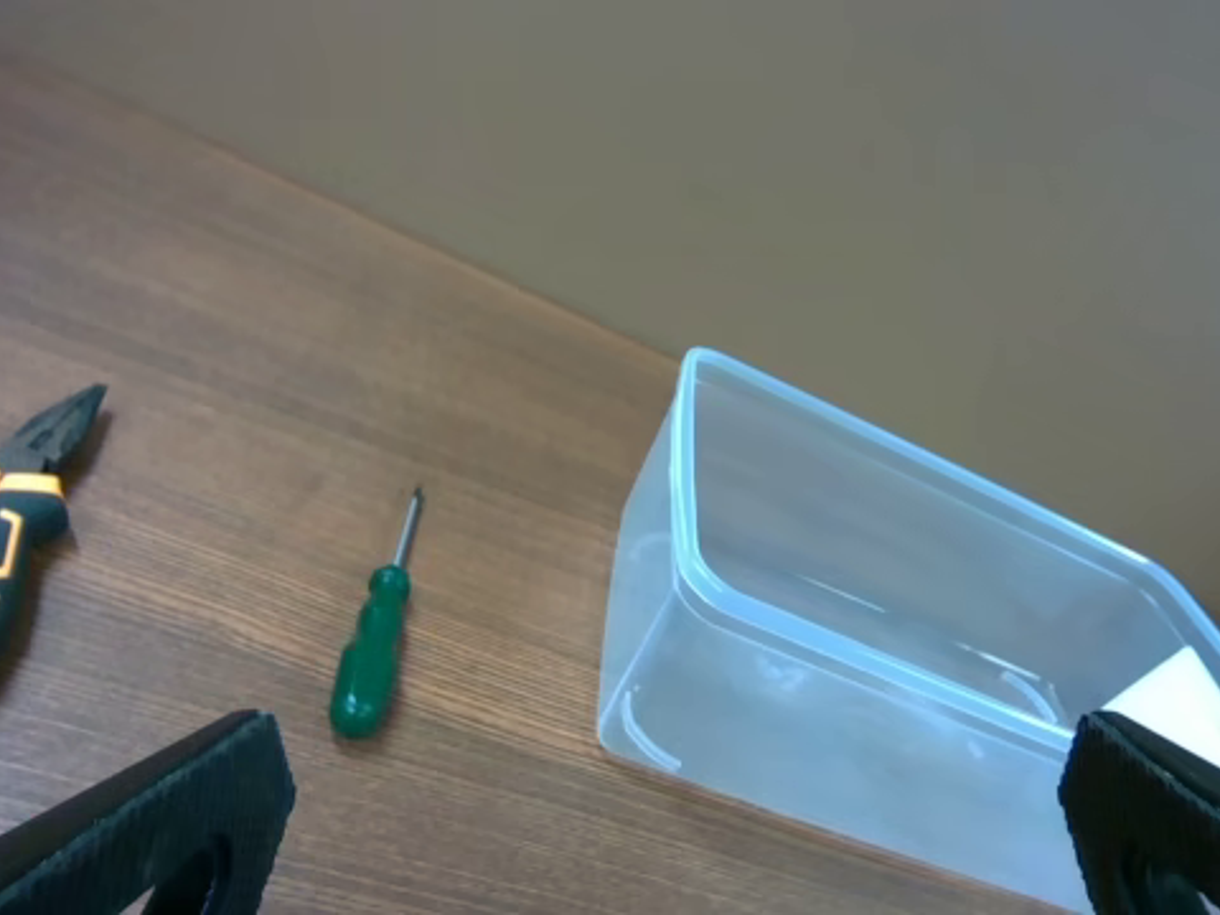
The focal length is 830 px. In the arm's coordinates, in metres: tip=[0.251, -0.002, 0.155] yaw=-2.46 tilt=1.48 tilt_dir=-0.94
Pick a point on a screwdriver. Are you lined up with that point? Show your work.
Screwdriver: pixel (367, 672)
Going straight down, the gripper lands: below the image
Gap right in the image ~ -0.036 m
Gap up in the image ~ 0.131 m
Image right, in the arm's axes = (cos(yaw), sin(yaw)) = (cos(-2.46), sin(-2.46)) = (-0.777, -0.630)
Image up, in the arm's axes = (-sin(yaw), cos(yaw)) = (0.630, -0.777)
Move = gap right * image right + gap up * image up = -0.036 * (-0.777, -0.630) + 0.131 * (0.630, -0.777) = (0.111, -0.079) m
Goal = tip + move = (0.251, -0.002) + (0.111, -0.079) = (0.362, -0.081) m
Distance to move = sqrt(0.111**2 + (-0.079)**2) = 0.136 m
Lined up (within 0.02 m)? 0.136 >= 0.02, so no
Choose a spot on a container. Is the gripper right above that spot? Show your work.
Container: pixel (875, 623)
Going straight down, the gripper lands: below the image
Gap right in the image ~ 0.199 m
Gap up in the image ~ 0.272 m
Image right, in the arm's axes = (cos(yaw), sin(yaw)) = (cos(-2.46), sin(-2.46)) = (-0.777, -0.630)
Image up, in the arm's axes = (-sin(yaw), cos(yaw)) = (0.630, -0.777)
Move = gap right * image right + gap up * image up = 0.199 * (-0.777, -0.630) + 0.272 * (0.630, -0.777) = (0.017, -0.337) m
Goal = tip + move = (0.251, -0.002) + (0.017, -0.337) = (0.268, -0.339) m
Distance to move = sqrt(0.017**2 + (-0.337)**2) = 0.337 m
Lined up (within 0.02 m)? 0.337 >= 0.02, so no
